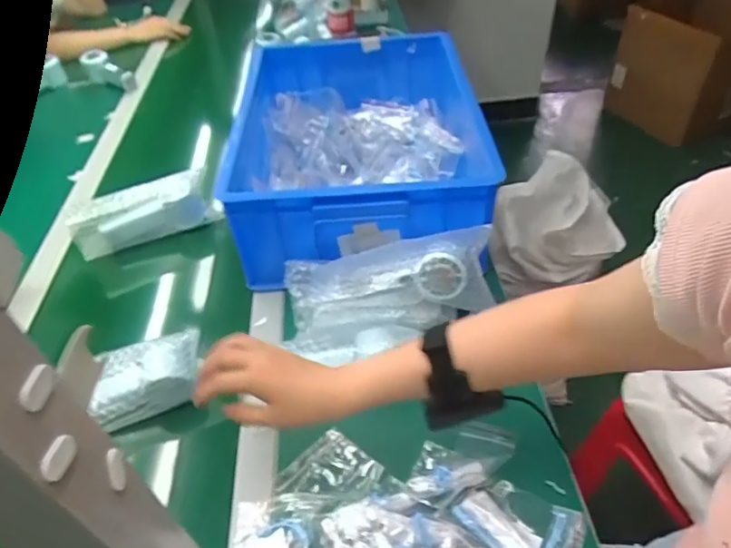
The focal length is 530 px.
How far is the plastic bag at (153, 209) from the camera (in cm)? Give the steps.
Endpoints: (76, 246), (216, 202)
Physical size ~ 22.3 cm
Size in the image = sqrt((216 - 76)**2 + (246 - 202)**2) = 147 px
Depth = focal length * physical size / size in the image = 530 * 22.3 / 147 = 80.4 cm
